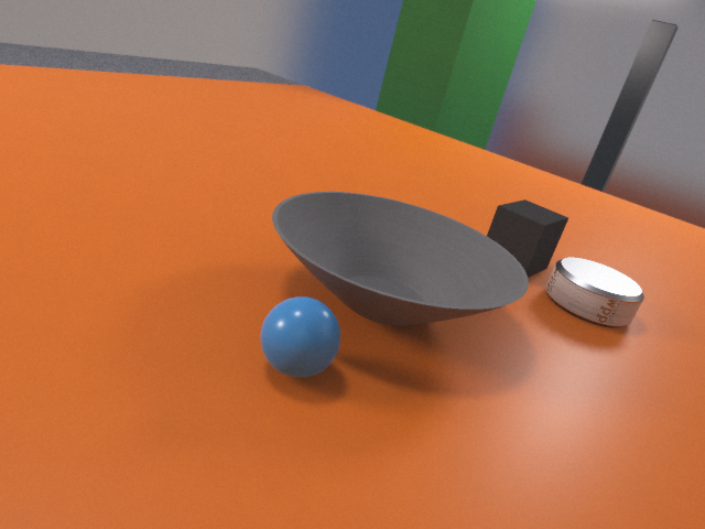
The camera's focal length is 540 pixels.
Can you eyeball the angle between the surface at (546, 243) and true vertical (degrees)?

0

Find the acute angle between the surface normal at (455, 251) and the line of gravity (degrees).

41

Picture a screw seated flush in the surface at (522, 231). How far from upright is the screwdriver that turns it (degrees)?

90

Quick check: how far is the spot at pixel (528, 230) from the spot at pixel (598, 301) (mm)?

98

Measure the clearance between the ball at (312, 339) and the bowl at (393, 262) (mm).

19

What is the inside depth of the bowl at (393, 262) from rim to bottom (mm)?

53

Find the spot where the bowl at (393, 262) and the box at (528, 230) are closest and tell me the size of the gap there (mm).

83

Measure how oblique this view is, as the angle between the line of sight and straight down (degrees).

66

